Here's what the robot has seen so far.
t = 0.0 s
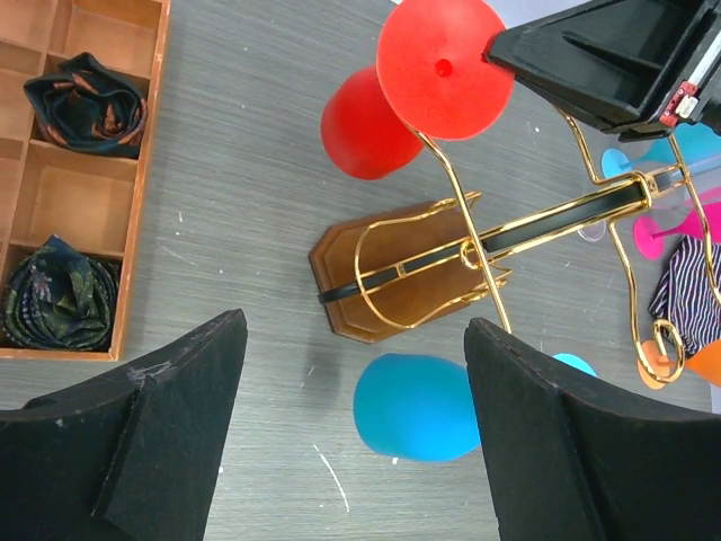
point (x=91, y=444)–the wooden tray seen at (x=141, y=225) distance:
39.6 cm
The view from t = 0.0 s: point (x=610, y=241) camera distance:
68.9 cm
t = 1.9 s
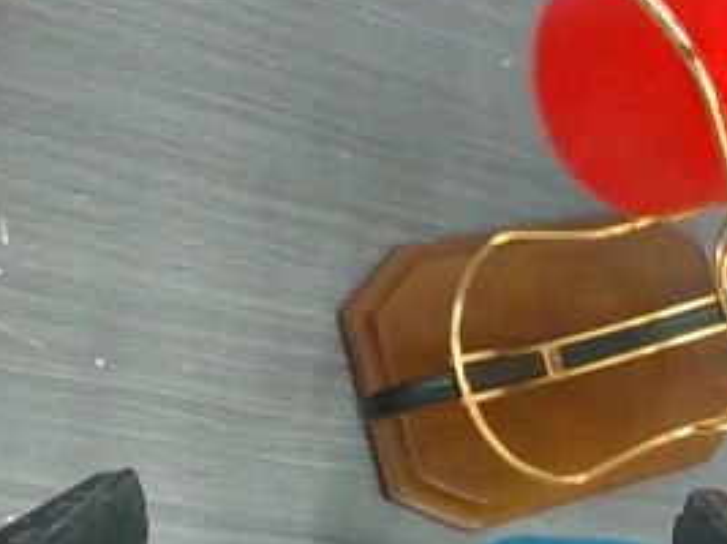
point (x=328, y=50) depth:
53.6 cm
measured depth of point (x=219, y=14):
52.1 cm
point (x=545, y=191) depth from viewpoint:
56.0 cm
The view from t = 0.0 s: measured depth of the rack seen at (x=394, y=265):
48.4 cm
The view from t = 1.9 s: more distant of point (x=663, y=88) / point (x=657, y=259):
point (x=657, y=259)
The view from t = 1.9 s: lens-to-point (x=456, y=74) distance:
56.0 cm
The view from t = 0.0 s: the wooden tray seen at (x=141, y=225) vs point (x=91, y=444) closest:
point (x=91, y=444)
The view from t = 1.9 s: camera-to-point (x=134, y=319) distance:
46.6 cm
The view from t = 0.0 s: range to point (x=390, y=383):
32.8 cm
